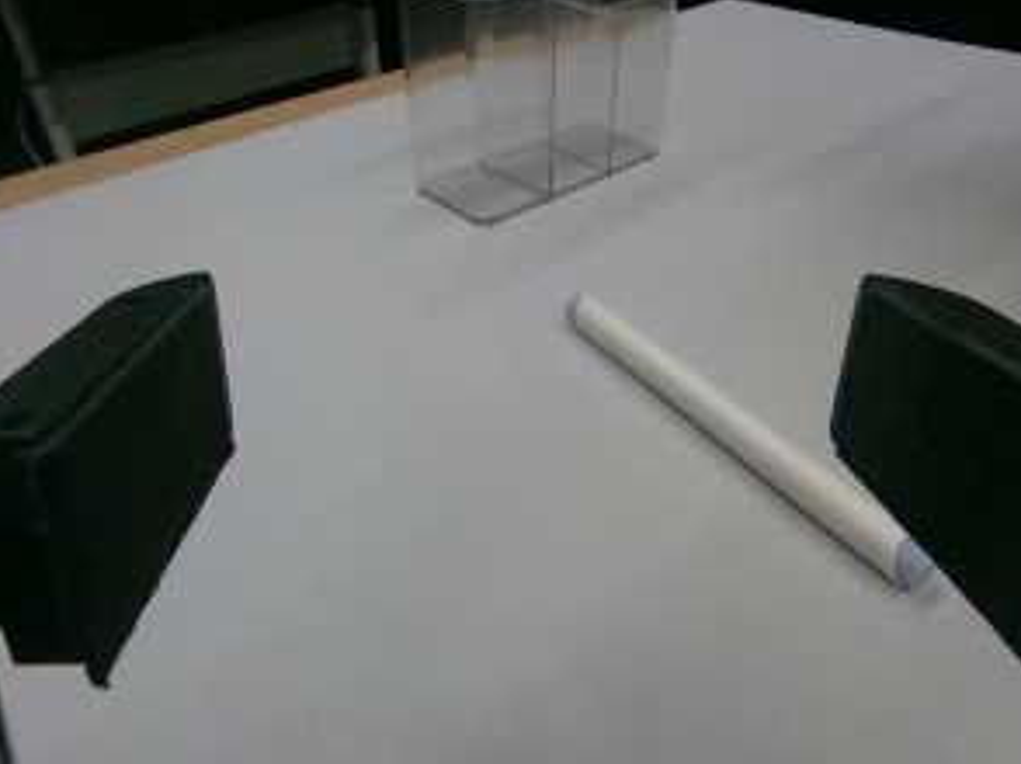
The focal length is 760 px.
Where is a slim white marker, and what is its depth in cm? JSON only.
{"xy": [838, 508], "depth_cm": 20.4}
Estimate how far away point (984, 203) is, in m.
0.357
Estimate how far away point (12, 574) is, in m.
0.068
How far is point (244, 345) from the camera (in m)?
0.294
